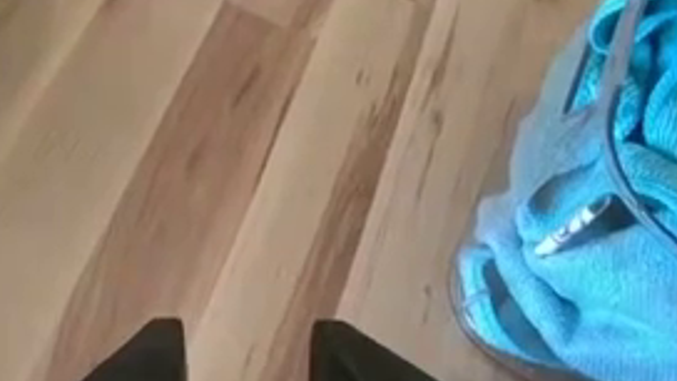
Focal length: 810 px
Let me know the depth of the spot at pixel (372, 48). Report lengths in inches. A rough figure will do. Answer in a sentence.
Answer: The spot at pixel (372, 48) has a depth from the camera of 14 in.
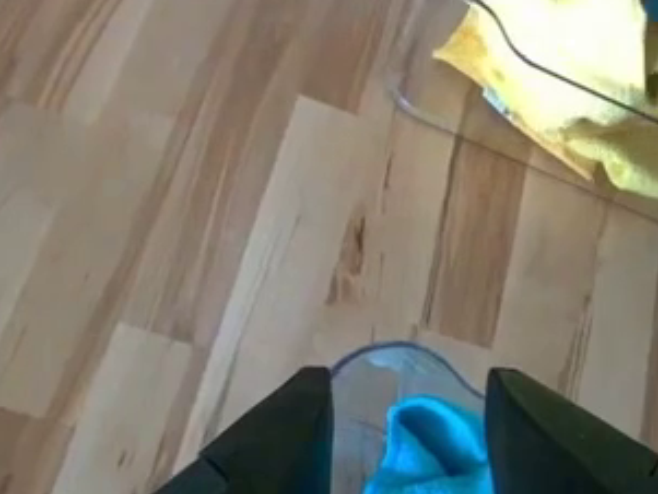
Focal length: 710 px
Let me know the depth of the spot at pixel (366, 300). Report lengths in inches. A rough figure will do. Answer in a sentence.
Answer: The spot at pixel (366, 300) has a depth from the camera of 14 in.
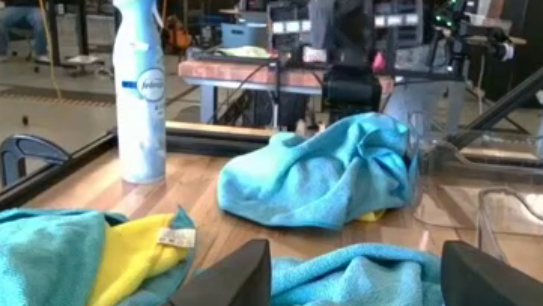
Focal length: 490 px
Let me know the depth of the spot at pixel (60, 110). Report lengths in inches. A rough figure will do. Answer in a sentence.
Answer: The spot at pixel (60, 110) has a depth from the camera of 155 in.
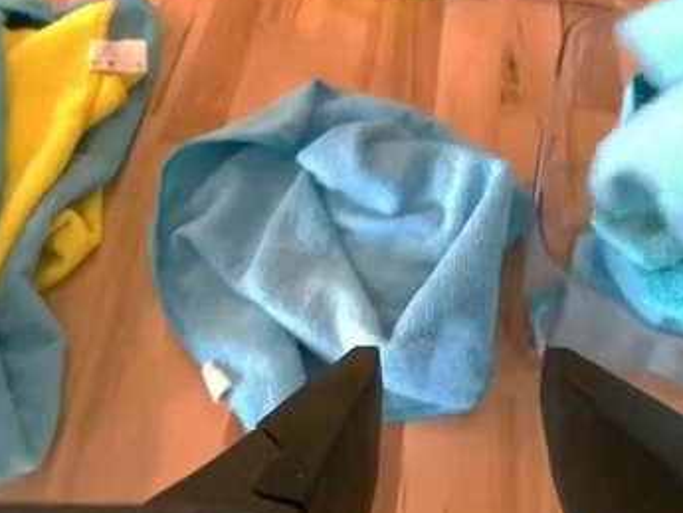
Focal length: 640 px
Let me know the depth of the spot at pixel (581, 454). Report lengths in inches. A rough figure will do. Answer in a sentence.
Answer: The spot at pixel (581, 454) has a depth from the camera of 3 in.
